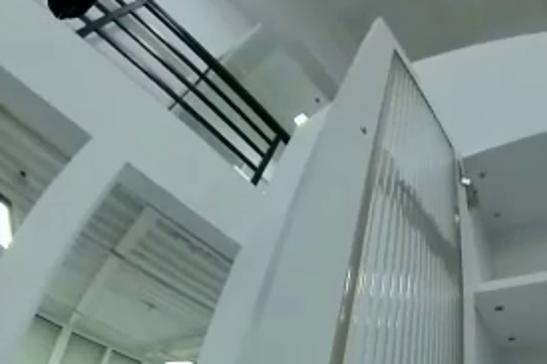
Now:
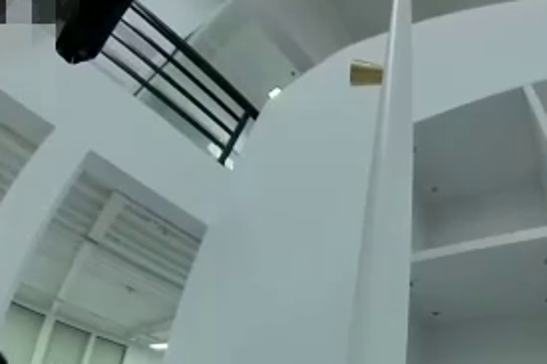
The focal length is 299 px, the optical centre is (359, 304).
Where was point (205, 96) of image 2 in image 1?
[237, 116]
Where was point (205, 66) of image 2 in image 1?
[237, 87]
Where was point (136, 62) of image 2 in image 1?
[170, 78]
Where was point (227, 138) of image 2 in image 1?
[259, 160]
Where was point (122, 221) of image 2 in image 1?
[150, 237]
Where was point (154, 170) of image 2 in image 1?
[189, 186]
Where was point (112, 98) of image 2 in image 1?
[148, 111]
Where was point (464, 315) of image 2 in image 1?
[539, 340]
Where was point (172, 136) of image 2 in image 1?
[207, 154]
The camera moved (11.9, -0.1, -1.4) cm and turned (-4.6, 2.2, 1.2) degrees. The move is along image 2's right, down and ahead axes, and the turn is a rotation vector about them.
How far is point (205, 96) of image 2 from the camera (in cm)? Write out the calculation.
Match in image 1: (237, 116)
Lens distortion: too large to triangulate
Depth by eye: about 183.1 cm
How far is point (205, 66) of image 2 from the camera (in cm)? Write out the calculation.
Match in image 1: (237, 87)
Lens distortion: too large to triangulate
Depth by eye: about 175.9 cm
